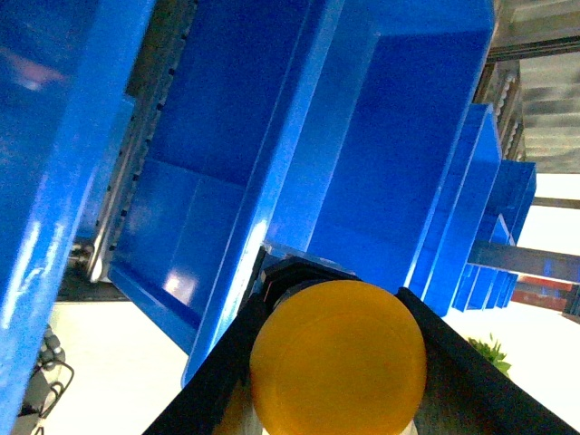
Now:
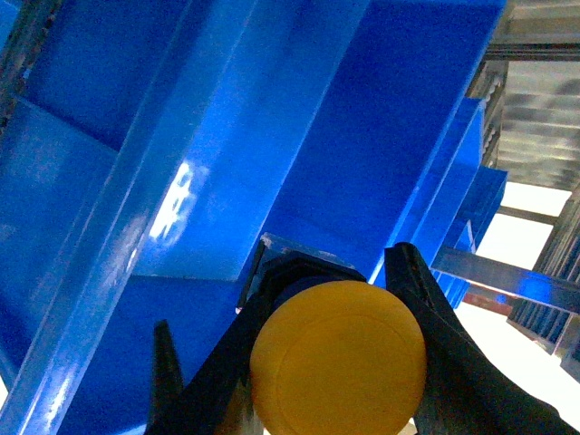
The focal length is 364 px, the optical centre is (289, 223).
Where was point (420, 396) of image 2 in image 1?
on the gripper
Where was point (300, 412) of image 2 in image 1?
moved
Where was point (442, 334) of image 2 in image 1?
on the gripper
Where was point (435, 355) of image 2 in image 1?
on the gripper
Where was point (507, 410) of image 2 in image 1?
on the gripper
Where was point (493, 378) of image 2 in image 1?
on the gripper
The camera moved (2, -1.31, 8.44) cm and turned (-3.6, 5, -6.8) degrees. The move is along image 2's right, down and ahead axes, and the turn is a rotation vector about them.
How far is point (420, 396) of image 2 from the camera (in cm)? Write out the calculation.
In image 1: it moves with the camera, so can't triangulate
Depth by eye ~ 7.7 cm
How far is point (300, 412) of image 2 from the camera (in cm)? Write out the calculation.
In image 1: it moved, so can't triangulate
Depth by eye ~ 7.2 cm
